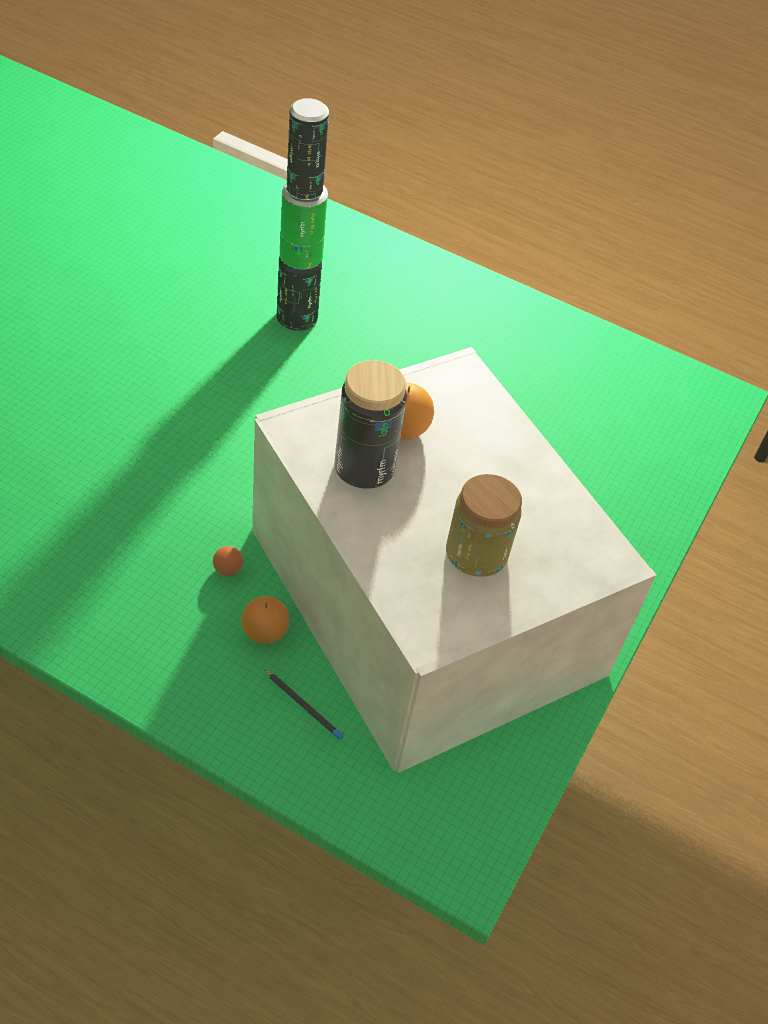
Find the depth of the jar located at column 484, row 525. I need it in m. Round it. Leave out the unit.
Answer:
1.3
Tell me the distance between the jar located at column 484, row 525 and the can located at column 302, row 230. I need it in m. Round it. Leave out the unit.
Answer:
0.7
Please compare point column 317, row 190 and point column 228, row 938 and say which is nearer to the camera.
Answer:
point column 317, row 190
